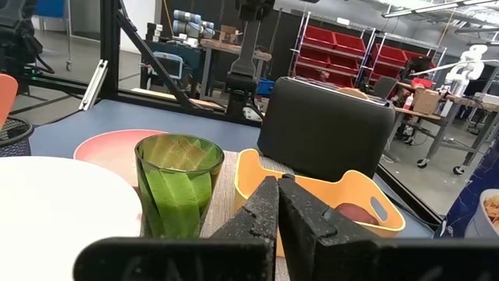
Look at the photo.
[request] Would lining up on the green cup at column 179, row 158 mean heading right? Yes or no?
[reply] No.
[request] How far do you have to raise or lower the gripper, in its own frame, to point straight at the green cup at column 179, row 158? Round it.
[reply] You'd move 7cm down.
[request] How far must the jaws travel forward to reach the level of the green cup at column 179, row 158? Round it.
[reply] 18cm ahead.
